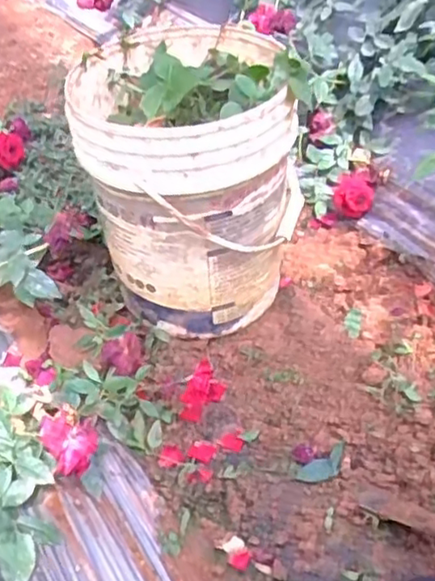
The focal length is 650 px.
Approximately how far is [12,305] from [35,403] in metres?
0.315

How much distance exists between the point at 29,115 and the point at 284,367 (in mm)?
857

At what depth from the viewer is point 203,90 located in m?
0.881

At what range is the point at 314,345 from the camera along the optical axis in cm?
96.6

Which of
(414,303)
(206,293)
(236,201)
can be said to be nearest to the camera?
(236,201)

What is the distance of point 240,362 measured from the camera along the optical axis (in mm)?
955

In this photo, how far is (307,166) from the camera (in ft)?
4.014

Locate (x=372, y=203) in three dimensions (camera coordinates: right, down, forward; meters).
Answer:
(0.271, -0.153, 1.140)

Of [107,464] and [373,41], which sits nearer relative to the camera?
[107,464]

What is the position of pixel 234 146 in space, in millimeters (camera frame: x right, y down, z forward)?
(19, -165, 735)

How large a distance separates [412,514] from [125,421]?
366mm

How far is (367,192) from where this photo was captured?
3.747 ft

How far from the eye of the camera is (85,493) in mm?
775

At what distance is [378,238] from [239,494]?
1.708ft

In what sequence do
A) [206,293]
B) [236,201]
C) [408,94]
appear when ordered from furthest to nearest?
1. [408,94]
2. [206,293]
3. [236,201]

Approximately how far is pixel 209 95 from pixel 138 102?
0.101 meters

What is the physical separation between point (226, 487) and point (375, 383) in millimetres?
244

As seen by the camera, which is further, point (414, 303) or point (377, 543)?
point (414, 303)

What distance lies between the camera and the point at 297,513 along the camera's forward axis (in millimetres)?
788

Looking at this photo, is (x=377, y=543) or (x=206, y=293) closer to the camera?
(x=377, y=543)

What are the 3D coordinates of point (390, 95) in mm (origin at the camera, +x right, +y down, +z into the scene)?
(308, -348, 1154)

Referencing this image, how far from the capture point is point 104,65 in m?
0.870

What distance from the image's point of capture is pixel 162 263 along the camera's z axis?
865 millimetres
